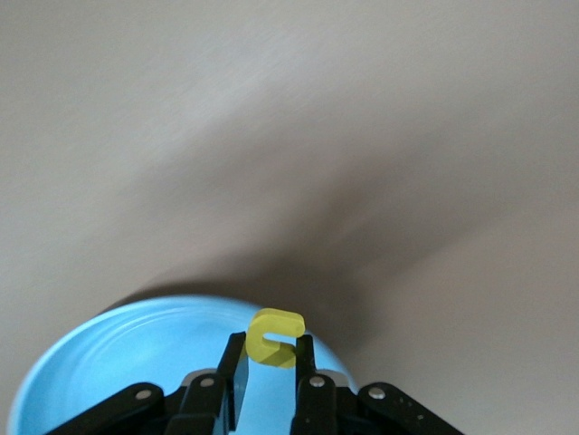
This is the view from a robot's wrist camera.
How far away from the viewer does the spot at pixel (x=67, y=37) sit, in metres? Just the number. 0.167
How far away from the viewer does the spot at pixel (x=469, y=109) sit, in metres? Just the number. 0.189
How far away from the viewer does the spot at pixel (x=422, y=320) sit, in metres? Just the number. 0.219
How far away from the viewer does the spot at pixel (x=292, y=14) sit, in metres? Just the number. 0.171
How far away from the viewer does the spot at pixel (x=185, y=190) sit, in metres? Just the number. 0.189
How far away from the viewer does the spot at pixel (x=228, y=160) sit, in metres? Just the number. 0.187
